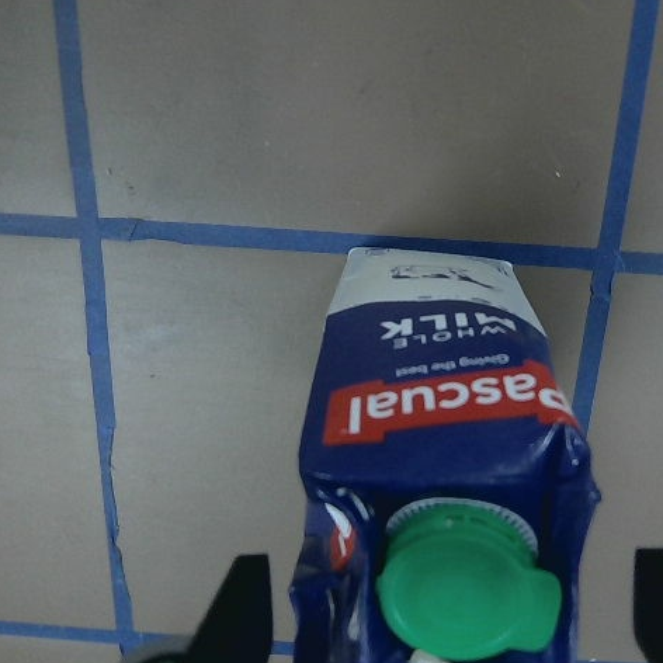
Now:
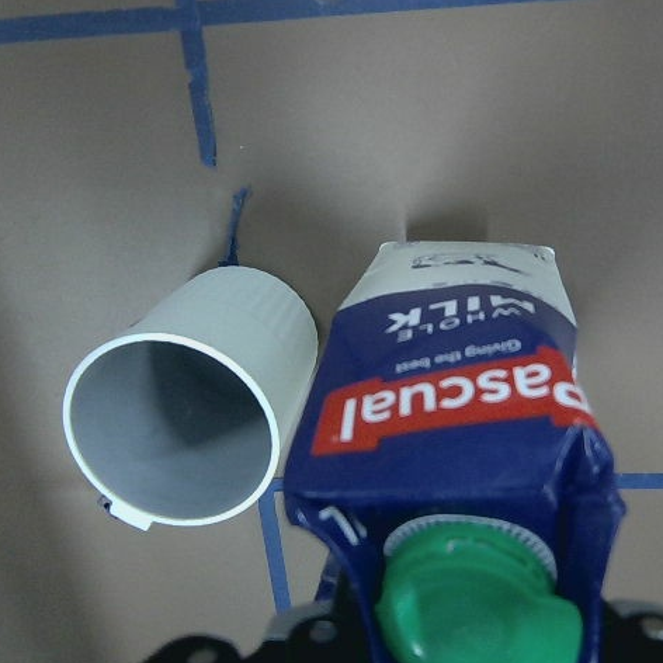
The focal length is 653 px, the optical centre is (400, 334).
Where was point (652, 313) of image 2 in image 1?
[37, 491]
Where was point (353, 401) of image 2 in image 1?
moved
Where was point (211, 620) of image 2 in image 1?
out of view
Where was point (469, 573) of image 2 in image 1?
moved
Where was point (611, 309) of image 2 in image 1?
[1, 484]
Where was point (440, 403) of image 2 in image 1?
moved
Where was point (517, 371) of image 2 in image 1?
moved
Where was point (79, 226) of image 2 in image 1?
out of view
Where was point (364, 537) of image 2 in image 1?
moved
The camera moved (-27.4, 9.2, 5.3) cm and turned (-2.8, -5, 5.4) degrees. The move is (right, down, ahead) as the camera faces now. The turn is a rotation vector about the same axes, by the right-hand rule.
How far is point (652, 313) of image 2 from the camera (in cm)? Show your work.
Same point in image 1: (37, 491)
Lens distortion: small
Corrected for the turn = (37, 491) rotated by (2.8, 5, -5.4) degrees = (126, 481)
Shift in x = 126 - 652 = -526 px
Pixels from centre = 126 - 400 = -274 px
Depth = (focal length * move right - pixels from centre * move ahead) / shift = (653 * (-27.4) - (-274) * 5.3) / (-526) = (-17892.2 - (-1452.2)) / (-526) = -16440 / (-526) = 31.3 cm
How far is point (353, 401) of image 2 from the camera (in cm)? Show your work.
Same point in image 1: it moved, so can't triangulate
Depth ≈ 13.4 cm
